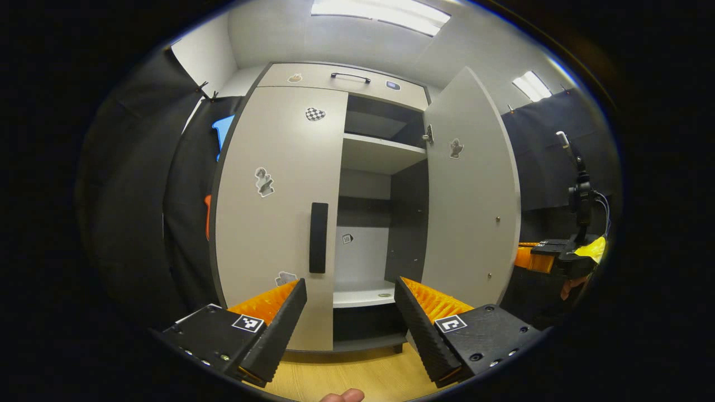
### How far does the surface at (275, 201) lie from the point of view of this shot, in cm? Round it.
~31 cm

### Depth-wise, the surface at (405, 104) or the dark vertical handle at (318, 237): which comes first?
the dark vertical handle at (318, 237)

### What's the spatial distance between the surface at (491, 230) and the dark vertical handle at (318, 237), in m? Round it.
~0.29 m

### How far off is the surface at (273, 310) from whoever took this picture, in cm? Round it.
~9 cm

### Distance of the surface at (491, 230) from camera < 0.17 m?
no

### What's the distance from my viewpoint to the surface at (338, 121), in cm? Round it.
~35 cm

